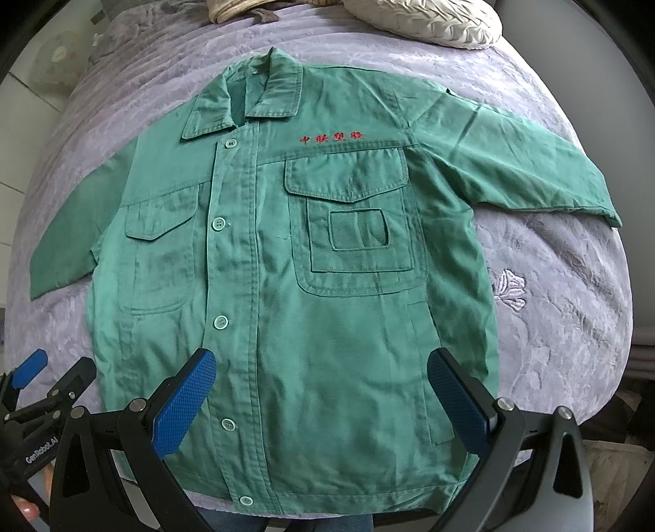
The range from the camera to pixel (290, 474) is 0.19 m.
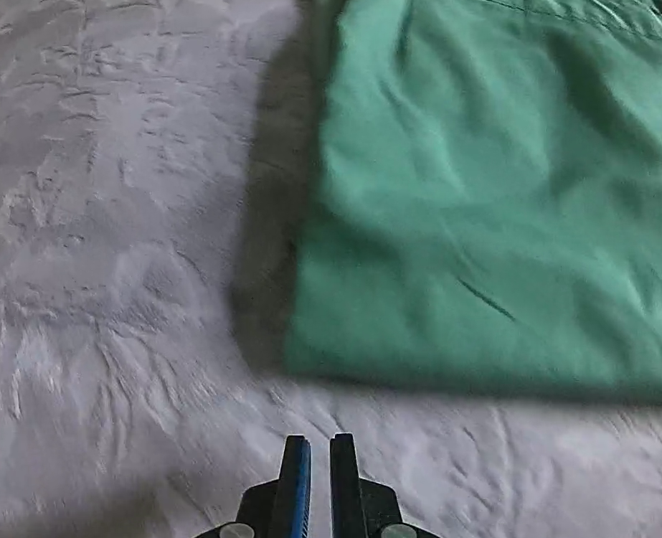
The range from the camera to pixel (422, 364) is 0.17 m.
